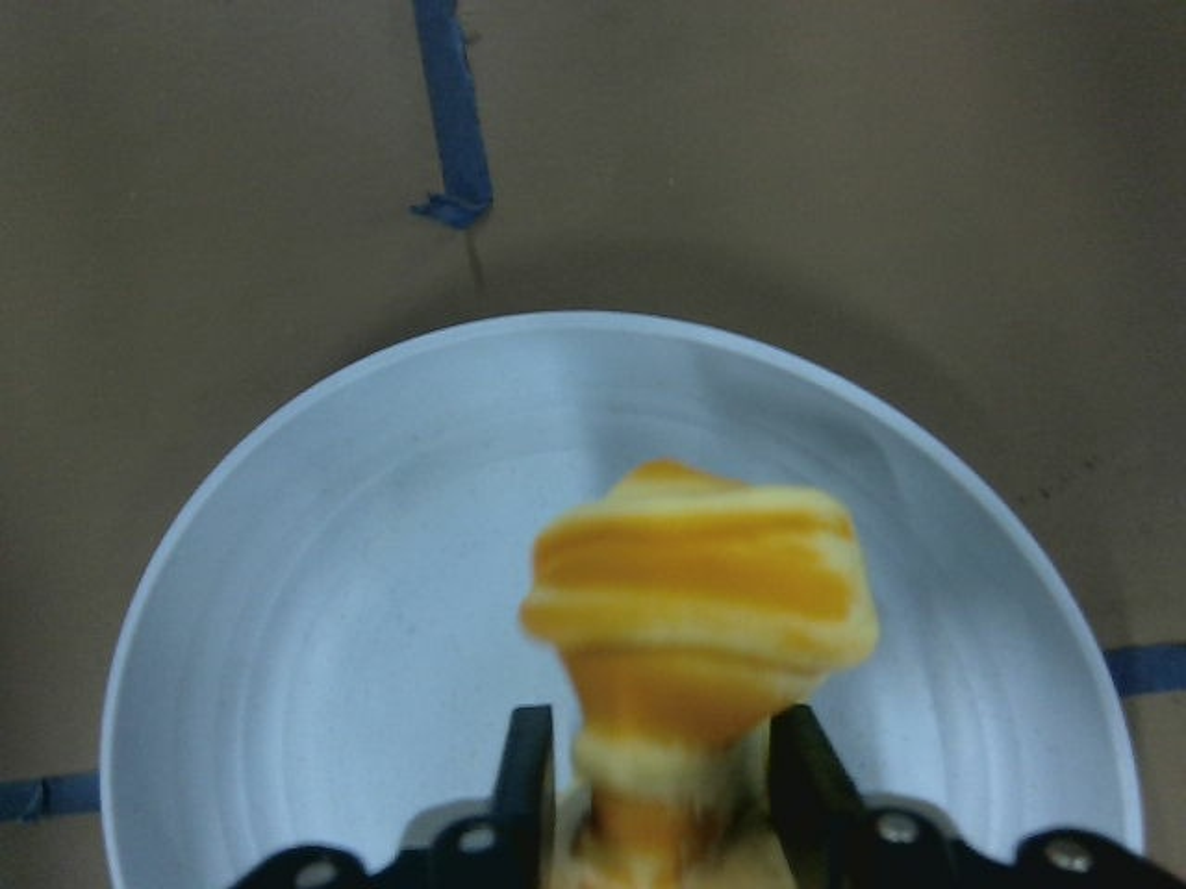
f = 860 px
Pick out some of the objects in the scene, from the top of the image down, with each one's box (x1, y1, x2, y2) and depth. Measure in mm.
- blue tape strip: [411, 0, 493, 230], 185 mm
- white plate: [102, 313, 1142, 889], 193 mm
- blue tape strip: [1104, 643, 1186, 696], 171 mm
- blue tape strip: [0, 772, 100, 822], 216 mm

